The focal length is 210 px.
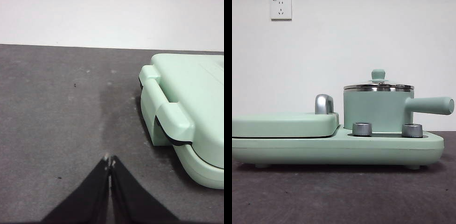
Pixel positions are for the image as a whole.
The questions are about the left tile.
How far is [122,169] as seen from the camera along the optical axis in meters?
0.101

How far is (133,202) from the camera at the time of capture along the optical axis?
0.075 m

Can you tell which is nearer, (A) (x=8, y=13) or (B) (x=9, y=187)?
(B) (x=9, y=187)

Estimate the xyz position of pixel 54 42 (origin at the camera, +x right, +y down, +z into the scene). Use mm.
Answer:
(-184, -221, 677)

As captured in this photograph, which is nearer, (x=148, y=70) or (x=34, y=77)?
(x=148, y=70)

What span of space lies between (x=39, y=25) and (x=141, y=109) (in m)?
0.470

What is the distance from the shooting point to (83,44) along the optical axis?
688 mm

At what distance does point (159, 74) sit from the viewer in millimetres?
333

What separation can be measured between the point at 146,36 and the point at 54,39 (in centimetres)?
29.8

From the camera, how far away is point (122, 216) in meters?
0.083

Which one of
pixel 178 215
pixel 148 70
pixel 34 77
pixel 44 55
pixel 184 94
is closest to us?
pixel 178 215

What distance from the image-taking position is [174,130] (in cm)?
22.9

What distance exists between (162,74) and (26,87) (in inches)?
10.98

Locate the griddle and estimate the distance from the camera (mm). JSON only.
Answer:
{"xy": [209, 116], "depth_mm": 225}

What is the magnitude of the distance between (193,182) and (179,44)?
0.569m

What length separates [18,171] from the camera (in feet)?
0.855

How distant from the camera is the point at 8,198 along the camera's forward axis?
229 millimetres

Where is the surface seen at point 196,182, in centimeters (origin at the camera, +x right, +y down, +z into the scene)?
(10.3, 8.7, 26.1)
